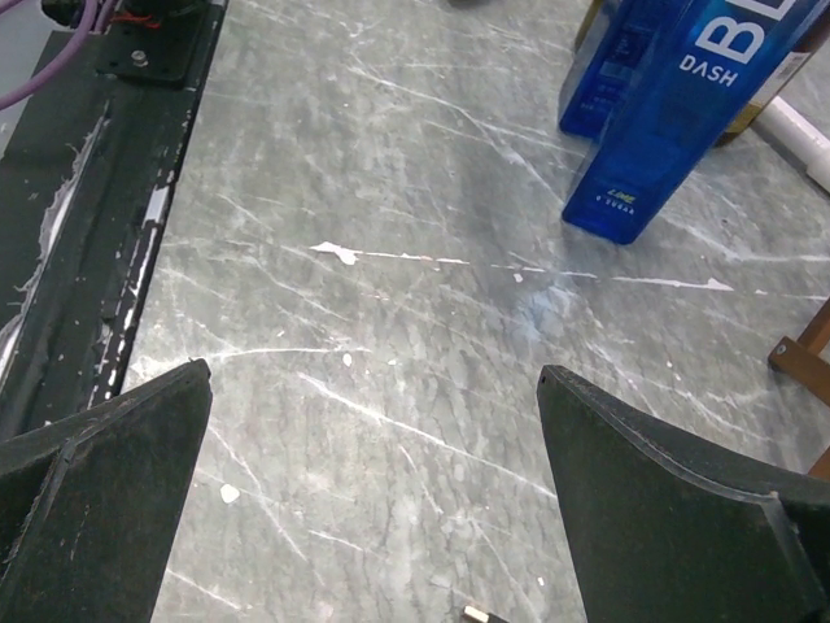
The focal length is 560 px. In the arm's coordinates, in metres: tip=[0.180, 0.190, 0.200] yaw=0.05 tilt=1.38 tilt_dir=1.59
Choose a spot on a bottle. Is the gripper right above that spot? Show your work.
Bottle: at (716, 57)
Spot straight below the gripper: (333, 509)
Offset right in the image: about 0.189 m
Offset up in the image: about 0.212 m
Image right, in the arm's axes = (cos(yaw), sin(yaw)) = (cos(0.05), sin(0.05)) = (0.999, 0.050)
Image up, in the arm's axes = (-sin(yaw), cos(yaw)) = (-0.050, 0.999)
Move = offset right * image right + offset up * image up = 0.189 * (0.999, 0.050) + 0.212 * (-0.050, 0.999) = (0.178, 0.221) m
Goal = tip + move = (0.180, 0.190) + (0.178, 0.221) = (0.358, 0.411) m
Distance to move = sqrt(0.178^2 + 0.221^2) = 0.284 m
Lined up (within 0.02 m)? 0.284 >= 0.02, so no
